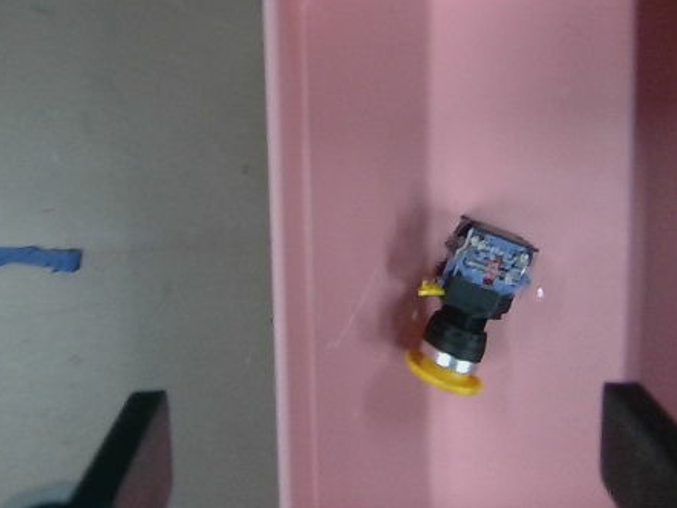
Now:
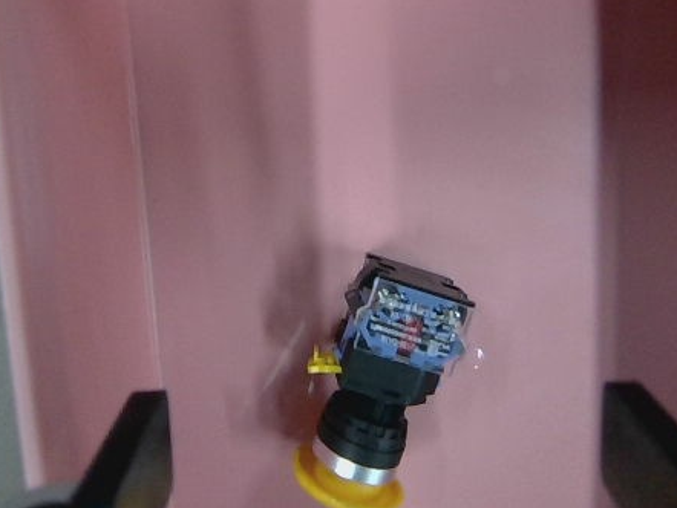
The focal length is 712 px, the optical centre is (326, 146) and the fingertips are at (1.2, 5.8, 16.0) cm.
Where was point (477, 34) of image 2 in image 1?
[546, 61]
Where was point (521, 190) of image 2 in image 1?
[575, 174]
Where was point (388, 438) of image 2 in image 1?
[474, 341]
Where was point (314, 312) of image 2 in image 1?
[422, 256]
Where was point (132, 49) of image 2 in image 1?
[307, 66]
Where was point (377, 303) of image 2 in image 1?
[470, 246]
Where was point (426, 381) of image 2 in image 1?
[502, 302]
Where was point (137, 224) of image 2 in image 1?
[304, 188]
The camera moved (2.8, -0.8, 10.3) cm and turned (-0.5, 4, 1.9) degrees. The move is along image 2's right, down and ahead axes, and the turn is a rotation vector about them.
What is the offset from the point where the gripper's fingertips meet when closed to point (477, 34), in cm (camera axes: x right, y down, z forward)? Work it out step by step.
In image 1: (546, 61)
Lens distortion: small, but the shift is too small to rely on once the turn is undone
Estimated depth ~ 24.0 cm
Right of the camera = (x - centre x) * depth / focal length = (477 - 326) * 24.0 / 712 = 5.1 cm
Down from the camera = (y - centre y) * depth / focal length = (34 - 146) * 24.0 / 712 = -3.8 cm
From the fingertips = (right, down, depth) - fingertips = (5.1, -3.8, 24.0) - (1.2, 5.8, 16.0) = (3.9, -9.6, 8.0) cm
Between the fingers? no
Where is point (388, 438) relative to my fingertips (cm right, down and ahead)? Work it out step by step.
In image 1: (474, 341)
Lens distortion: small
Without the rotation = (474, 341) rotated by (0.5, -4, -1.9) degrees = (429, 328)
Shift in y = 328 - 438 = -110 px
Pixels from centre = 328 - 146 = 182 px
Depth = (focal length * move down - pixels from centre * move ahead) / shift = (712 * (-0.8) - 182 * 10.3) / (-110) = (-569.6 - 1874.6) / (-110) = -2444.2 / (-110) = 22.2 cm
Right of the camera = (x - centre x) * depth / focal length = (388 - 326) * 22.2 / 712 = 1.9 cm
Down from the camera = (y - centre y) * depth / focal length = (438 - 146) * 22.2 / 712 = 9.1 cm
From the fingertips = (right, down, depth) - fingertips = (1.9, 9.1, 22.2) - (1.2, 5.8, 16.0) = (0.7, 3.3, 6.2) cm
Between the fingers? no
